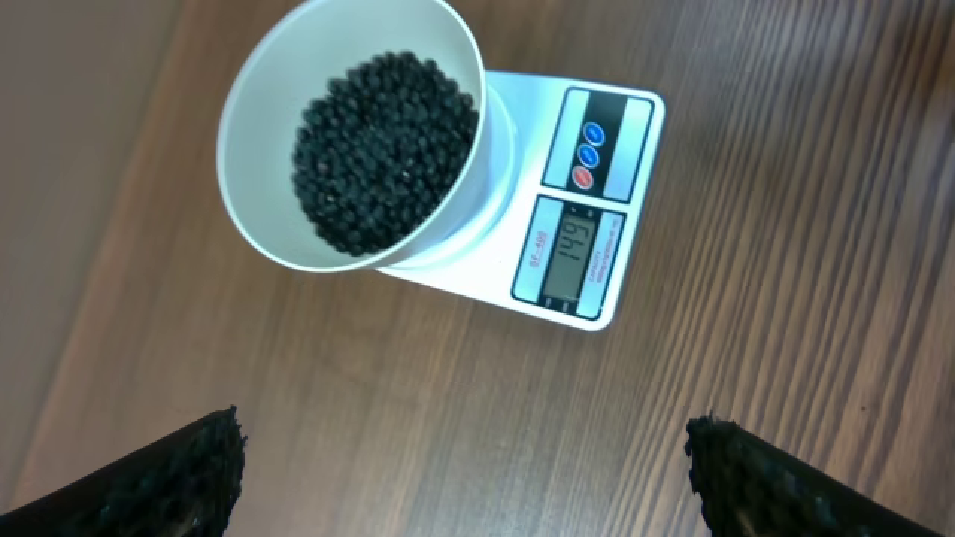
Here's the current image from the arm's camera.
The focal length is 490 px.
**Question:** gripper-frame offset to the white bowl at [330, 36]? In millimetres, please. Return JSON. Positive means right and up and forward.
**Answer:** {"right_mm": -90, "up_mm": 71, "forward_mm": 253}

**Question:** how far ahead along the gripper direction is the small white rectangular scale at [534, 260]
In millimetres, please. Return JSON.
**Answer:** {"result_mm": 197}

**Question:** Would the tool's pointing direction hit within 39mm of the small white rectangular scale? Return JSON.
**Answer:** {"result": false}

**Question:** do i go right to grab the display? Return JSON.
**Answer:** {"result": true}

